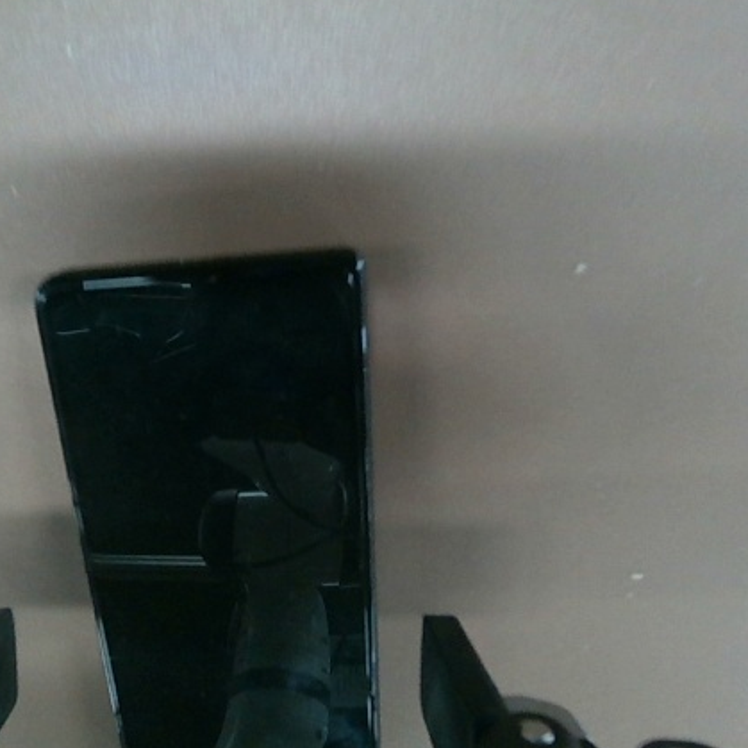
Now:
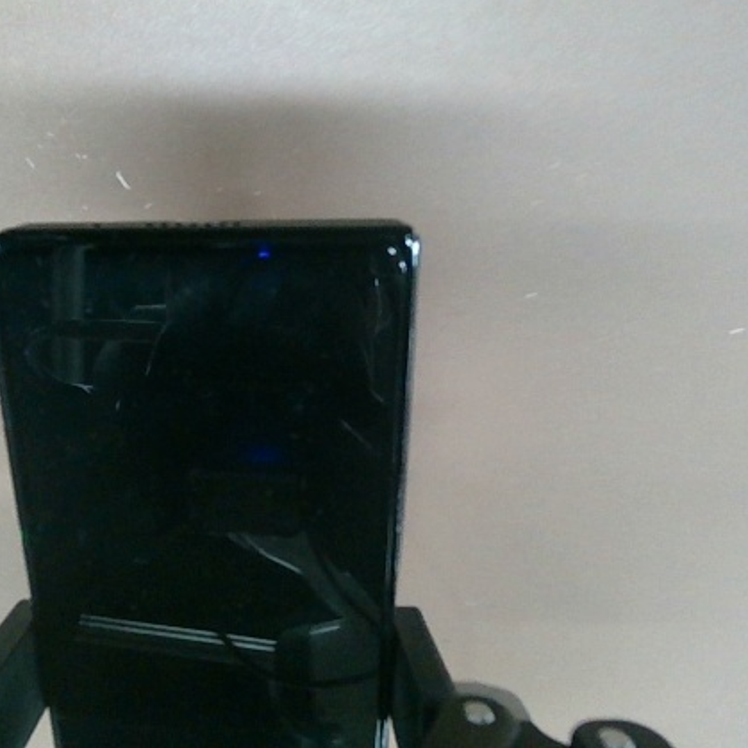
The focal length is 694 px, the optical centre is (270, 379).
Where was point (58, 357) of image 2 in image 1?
moved
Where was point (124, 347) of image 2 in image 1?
moved
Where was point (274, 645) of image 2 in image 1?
moved
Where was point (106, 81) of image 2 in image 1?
out of view
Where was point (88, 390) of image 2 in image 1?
moved
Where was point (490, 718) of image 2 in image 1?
on the gripper
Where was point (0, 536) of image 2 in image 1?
out of view
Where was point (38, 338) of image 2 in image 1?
moved
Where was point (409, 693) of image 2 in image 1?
on the gripper
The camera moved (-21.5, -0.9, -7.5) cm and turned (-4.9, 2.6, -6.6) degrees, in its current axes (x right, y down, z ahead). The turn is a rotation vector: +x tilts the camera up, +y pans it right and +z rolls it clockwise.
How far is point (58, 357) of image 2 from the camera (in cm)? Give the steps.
In image 1: it moved, so can't triangulate
Estimated depth ~ 11.6 cm
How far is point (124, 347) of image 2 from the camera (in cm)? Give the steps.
In image 1: it moved, so can't triangulate
Estimated depth ~ 11.4 cm
